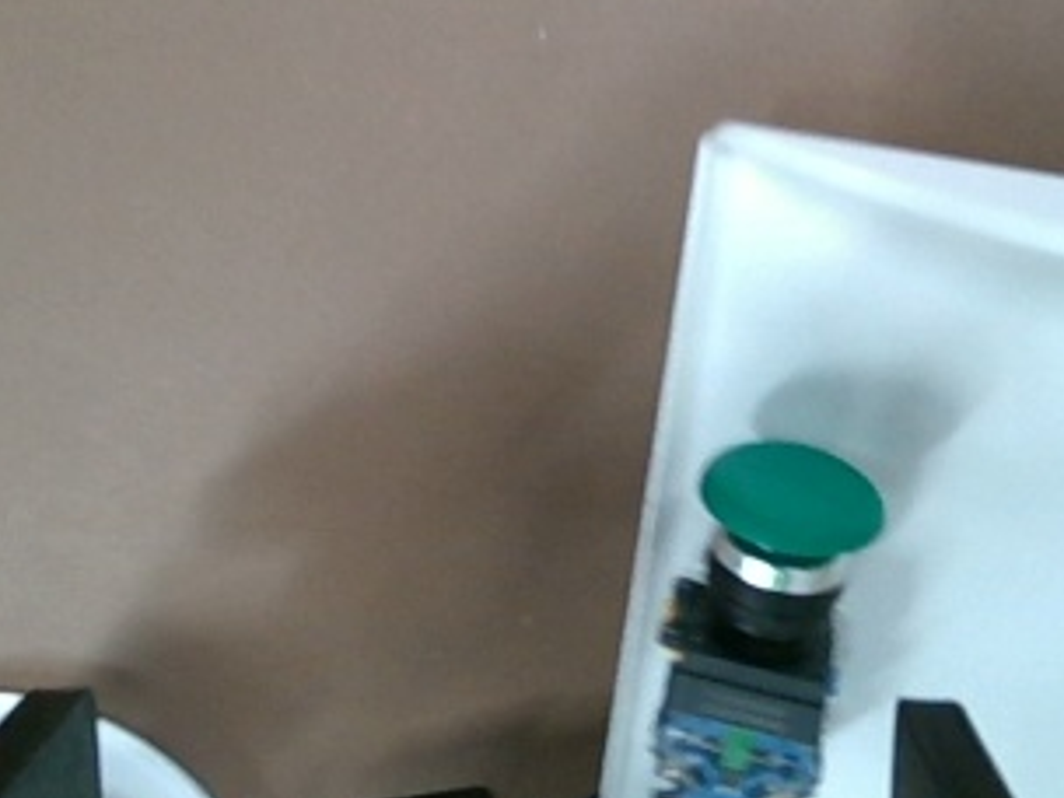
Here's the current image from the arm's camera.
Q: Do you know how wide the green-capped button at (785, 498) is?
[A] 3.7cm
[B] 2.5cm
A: [A] 3.7cm
